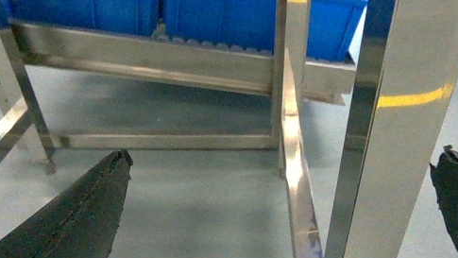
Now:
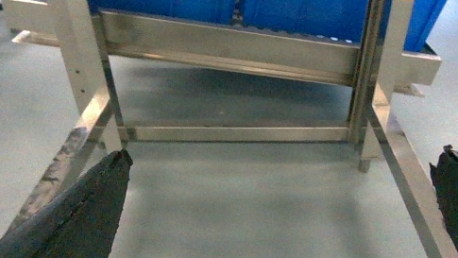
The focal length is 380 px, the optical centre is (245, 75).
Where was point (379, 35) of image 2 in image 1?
[284, 44]
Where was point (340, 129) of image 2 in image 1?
[263, 137]
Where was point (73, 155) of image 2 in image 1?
out of view
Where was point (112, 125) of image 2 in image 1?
[34, 133]
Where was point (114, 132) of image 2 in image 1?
[38, 140]
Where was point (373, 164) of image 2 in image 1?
hidden
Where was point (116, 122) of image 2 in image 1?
[38, 131]
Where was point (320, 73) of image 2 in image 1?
[242, 82]
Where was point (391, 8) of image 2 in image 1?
[288, 22]
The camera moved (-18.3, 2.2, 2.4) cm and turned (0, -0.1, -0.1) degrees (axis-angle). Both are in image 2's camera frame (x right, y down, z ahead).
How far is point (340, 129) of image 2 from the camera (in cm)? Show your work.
In image 1: (263, 137)
Lens distortion: small
With the camera's turn undone = (263, 137) rotated by (0, 0.1, 0.1) degrees = (264, 137)
Shift in x = 264 - 340 = -76 px
Pixels from centre = 264 - 245 = 19 px
Depth = (focal length * move right - pixels from centre * move ahead) / shift = (380 * (-18.3) - 19 * 2.4) / (-76) = (-6954 - 45.6) / (-76) = -6999.6 / (-76) = 92.1 cm
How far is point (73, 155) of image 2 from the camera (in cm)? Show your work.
In image 1: out of view, so can't triangulate
Depth by eye ~ 63.3 cm
